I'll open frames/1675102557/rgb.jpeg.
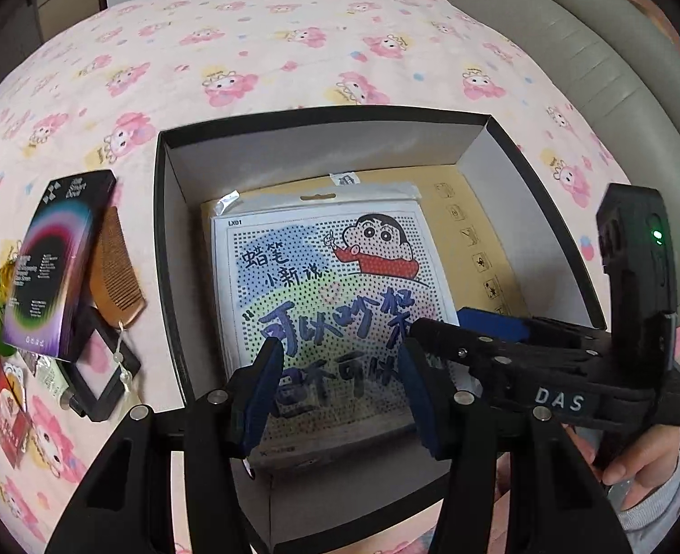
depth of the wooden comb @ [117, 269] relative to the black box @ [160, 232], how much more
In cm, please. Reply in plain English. 6.4 centimetres more distance.
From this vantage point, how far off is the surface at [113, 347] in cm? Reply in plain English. Roughly 15.2 centimetres from the viewpoint.
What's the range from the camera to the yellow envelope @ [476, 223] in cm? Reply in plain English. Maybe 26.8 centimetres.
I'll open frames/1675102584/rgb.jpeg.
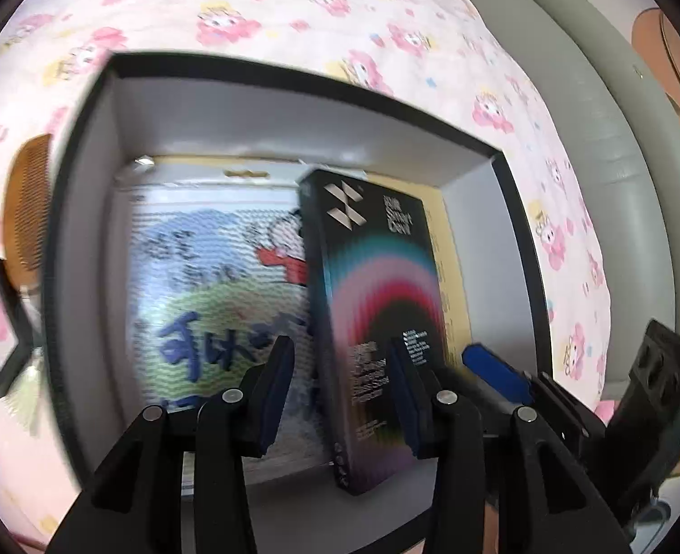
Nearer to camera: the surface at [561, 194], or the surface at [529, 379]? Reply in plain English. The surface at [529, 379] is closest.
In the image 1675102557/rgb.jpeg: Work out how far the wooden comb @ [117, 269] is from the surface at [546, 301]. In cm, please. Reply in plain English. Around 40.1 centimetres, point to point.
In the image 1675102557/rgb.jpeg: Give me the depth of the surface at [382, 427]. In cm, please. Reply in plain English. The surface at [382, 427] sits about 16.5 centimetres away.
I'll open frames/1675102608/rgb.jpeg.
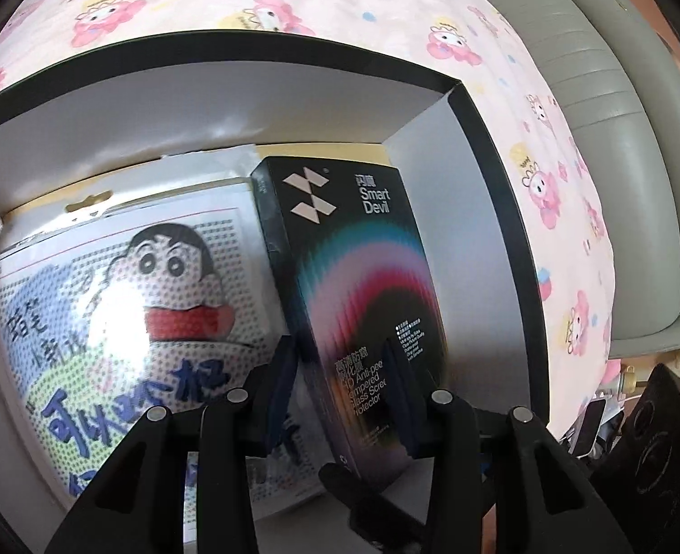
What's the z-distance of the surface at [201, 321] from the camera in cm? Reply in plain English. The camera is 10.6 centimetres from the surface at [201, 321].
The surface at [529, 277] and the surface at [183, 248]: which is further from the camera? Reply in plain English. I think the surface at [529, 277].
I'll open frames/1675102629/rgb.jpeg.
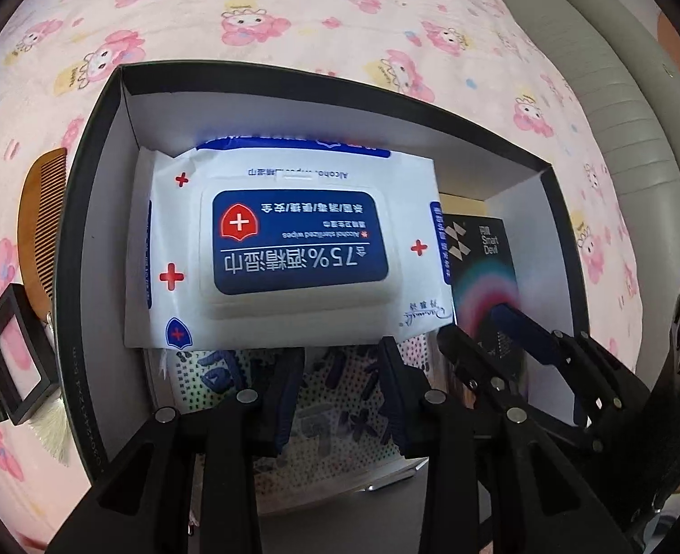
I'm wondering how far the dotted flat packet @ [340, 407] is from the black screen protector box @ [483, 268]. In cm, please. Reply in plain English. About 15.0 centimetres, straight-line.
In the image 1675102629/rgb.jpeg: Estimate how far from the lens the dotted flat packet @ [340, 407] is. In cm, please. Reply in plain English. Roughly 13.5 centimetres.
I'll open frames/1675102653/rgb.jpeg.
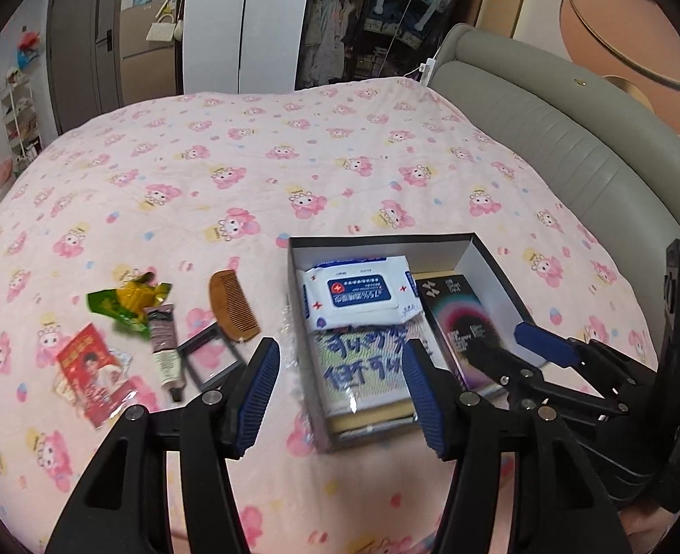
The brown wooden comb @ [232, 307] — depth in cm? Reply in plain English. Approximately 35.8 centimetres.
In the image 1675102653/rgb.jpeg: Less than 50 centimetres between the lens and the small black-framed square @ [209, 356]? Yes
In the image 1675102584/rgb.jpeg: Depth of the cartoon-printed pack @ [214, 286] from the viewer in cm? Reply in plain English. About 13.1 centimetres from the camera.
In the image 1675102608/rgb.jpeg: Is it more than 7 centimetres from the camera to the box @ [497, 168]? Yes
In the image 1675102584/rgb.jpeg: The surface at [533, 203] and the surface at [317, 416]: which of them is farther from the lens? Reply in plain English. the surface at [533, 203]
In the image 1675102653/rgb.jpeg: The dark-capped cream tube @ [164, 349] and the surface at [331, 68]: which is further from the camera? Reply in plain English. I think the surface at [331, 68].
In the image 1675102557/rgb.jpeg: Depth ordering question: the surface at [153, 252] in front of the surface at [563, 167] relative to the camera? Yes
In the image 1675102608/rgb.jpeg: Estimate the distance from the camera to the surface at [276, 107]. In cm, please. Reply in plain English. About 11.7 centimetres from the camera.
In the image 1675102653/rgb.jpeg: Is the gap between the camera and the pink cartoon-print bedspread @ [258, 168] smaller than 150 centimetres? Yes
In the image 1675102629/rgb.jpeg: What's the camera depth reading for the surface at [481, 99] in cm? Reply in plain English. It's about 28.3 centimetres away.
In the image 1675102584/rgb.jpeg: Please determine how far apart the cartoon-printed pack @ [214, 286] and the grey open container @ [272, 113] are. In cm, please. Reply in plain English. About 9.9 centimetres apart.
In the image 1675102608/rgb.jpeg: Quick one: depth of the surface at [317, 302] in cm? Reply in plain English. I'd estimate 12.2 centimetres.
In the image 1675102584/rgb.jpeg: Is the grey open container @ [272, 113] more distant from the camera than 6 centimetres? Yes
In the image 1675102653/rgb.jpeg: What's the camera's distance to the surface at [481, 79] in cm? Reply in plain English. I'd say 84.4 centimetres.
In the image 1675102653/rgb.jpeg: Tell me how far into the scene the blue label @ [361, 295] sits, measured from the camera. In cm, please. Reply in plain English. 34.2 centimetres or so.
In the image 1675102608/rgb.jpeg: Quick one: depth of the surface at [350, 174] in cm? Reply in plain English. 14.6 centimetres from the camera.
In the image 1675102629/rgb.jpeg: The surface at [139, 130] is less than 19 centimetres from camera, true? Yes
